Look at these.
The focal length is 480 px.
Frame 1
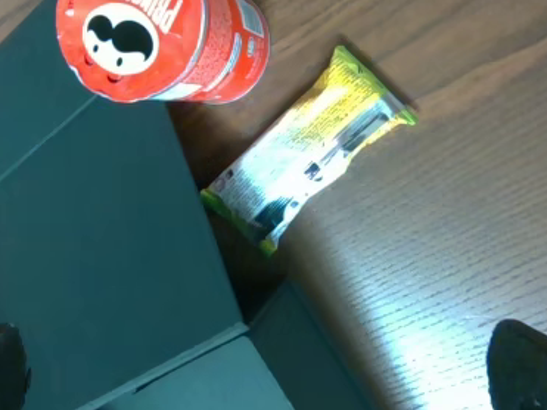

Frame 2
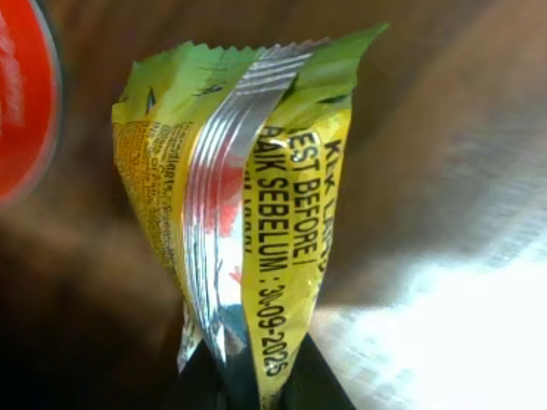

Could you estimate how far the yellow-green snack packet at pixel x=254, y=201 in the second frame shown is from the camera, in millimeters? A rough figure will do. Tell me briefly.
Roughly 64 mm from the viewpoint.
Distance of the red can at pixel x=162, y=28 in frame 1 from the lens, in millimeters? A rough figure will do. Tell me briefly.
About 191 mm from the camera.
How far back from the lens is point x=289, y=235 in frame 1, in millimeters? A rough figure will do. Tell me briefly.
About 296 mm from the camera.
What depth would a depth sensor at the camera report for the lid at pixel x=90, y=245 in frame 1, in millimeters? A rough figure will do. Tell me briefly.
Depth: 283 mm.
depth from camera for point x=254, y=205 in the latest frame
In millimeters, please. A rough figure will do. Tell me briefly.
Roughly 64 mm from the viewpoint.
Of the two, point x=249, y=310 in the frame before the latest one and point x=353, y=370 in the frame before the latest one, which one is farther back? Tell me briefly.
Point x=353, y=370 in the frame before the latest one is the more distant one.
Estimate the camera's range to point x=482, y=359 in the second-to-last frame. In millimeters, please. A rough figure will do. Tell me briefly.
It's 279 mm away.
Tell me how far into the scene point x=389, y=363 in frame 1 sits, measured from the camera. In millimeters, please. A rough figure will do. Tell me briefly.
That's 294 mm.
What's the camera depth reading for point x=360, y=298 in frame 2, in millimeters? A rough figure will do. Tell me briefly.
103 mm or so.
